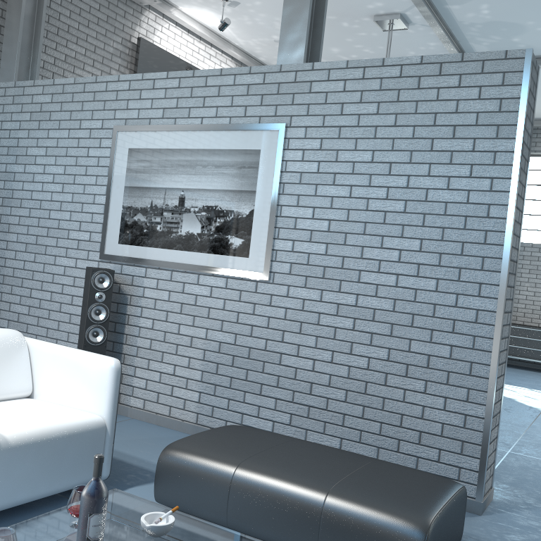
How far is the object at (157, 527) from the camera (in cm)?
200.8
